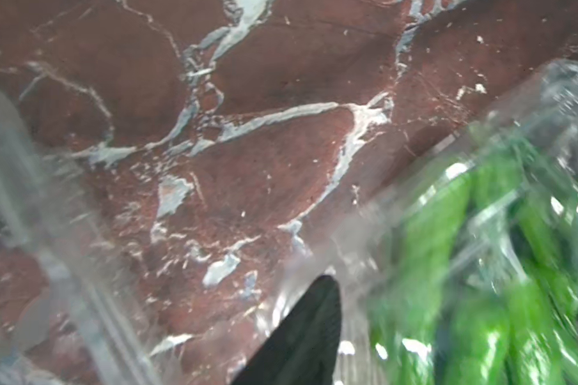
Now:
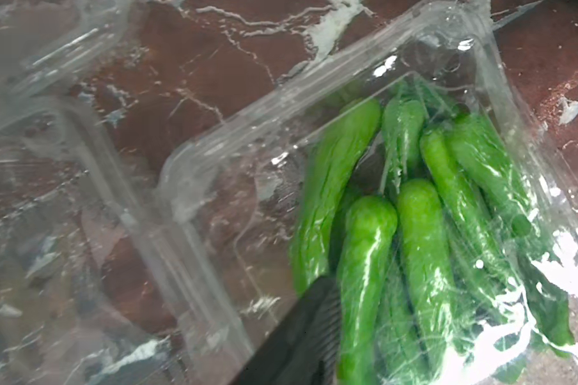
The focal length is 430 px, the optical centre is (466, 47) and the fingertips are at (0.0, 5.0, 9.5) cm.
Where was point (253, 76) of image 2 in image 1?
[148, 47]
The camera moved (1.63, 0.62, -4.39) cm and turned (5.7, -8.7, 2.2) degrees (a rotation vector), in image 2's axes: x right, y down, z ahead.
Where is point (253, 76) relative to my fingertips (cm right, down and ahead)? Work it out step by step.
Same point in image 1: (148, 47)
Lens distortion: small
Corrected for the turn = (148, 47) rotated by (-5.7, 8.7, -2.2) degrees = (239, 98)
Disparity in y = 98 - 76 = 22 px
Pixels from centre = 98 - 47 = 51 px
Depth = (focal length * move down - pixels from centre * move ahead) / disparity = (430 * 0.62 - 51 * (-4.39)) / 22 = (266.6 - (-223.89)) / 22 = 490.49 / 22 = 22.3 cm
Right of the camera = (x - centre x) * depth / focal length = (253 - 466) * 22.3 / 430 = -11.0 cm
Down from the camera = (y - centre y) * depth / focal length = (76 - 47) * 22.3 / 430 = 1.5 cm
Offset = (right, down, depth) - fingertips = (-11.0, 1.5, 22.3) - (0.0, 5.0, 9.5) = (-11.0, -3.5, 12.8) cm
Between the fingers? no
